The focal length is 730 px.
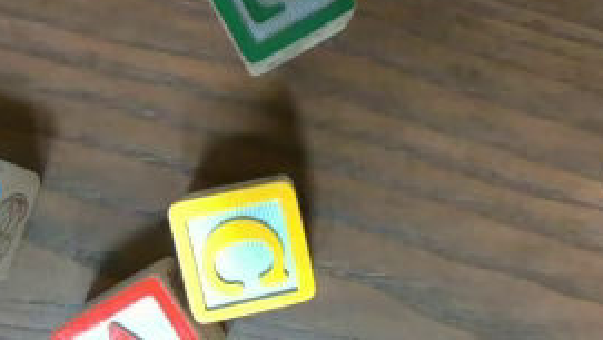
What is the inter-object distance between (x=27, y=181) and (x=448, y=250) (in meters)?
0.11

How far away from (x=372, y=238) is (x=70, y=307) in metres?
0.08

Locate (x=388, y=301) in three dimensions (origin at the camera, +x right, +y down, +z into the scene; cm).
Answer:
(2.5, 3.8, 20.5)

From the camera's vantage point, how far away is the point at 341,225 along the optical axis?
0.20m

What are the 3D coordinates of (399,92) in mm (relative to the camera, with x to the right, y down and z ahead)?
(28, -22, 203)

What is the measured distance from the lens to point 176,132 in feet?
0.66

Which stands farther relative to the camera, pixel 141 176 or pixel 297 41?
pixel 141 176

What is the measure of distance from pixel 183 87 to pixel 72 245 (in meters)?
0.05

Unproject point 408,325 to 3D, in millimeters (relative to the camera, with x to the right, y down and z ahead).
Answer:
(31, 45, 205)

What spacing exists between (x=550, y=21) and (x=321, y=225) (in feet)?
0.29

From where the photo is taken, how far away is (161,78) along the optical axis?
0.20 meters

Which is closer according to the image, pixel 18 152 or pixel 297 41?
pixel 297 41

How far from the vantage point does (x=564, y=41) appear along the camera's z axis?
0.20 m

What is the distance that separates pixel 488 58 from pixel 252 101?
2.66 inches

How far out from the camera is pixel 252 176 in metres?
0.20

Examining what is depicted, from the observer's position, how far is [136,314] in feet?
0.57

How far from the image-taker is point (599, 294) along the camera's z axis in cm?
20.7

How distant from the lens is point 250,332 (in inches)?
8.04

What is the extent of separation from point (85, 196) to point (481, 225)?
0.11 meters

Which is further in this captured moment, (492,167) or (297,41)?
(492,167)

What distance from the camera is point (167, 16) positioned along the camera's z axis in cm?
20.1
